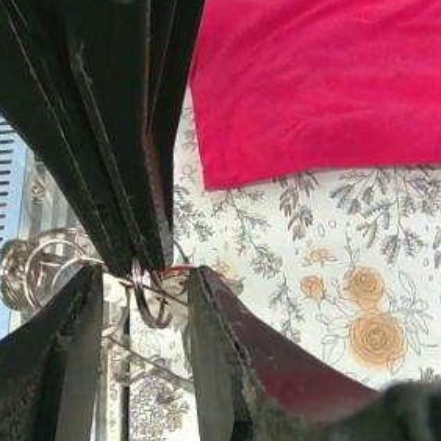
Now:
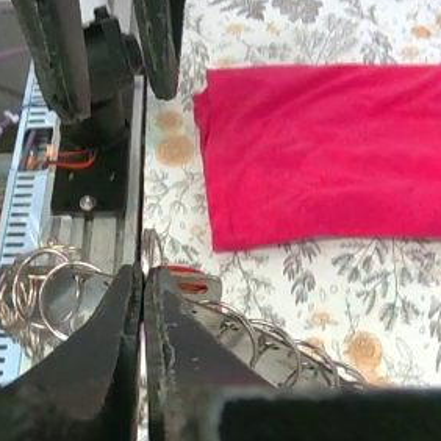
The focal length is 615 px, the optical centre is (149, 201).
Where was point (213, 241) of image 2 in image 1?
[204, 180]
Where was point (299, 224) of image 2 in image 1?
[295, 157]
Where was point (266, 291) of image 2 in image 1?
[262, 229]
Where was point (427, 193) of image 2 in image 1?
[431, 116]
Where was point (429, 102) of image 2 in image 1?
[433, 17]
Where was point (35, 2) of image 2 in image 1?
moved
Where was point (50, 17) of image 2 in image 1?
moved
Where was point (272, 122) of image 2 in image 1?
[264, 48]
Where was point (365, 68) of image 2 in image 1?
out of view
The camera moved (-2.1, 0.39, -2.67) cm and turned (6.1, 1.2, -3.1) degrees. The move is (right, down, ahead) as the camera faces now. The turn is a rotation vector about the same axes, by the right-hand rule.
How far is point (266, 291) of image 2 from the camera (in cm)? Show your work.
Match in image 1: (262, 229)
Lens distortion: small
Without the rotation = (262, 229) rotated by (-6.1, -1.2, 3.1) degrees = (246, 301)
Shift in x = 246 − 266 = -20 px
Pixels from centre = 246 − 149 = 97 px
Depth = (focal length × move right − pixels from centre × move ahead) ÷ shift = (615 × (-2.1) − 97 × (-2.67)) ÷ (-20) = (-1291.5 − (-258.99)) ÷ (-20) = -1032.51 ÷ (-20) = 51.6 cm
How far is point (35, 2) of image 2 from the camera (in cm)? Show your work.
Match in image 1: it moved, so can't triangulate
Depth ≈ 13.8 cm
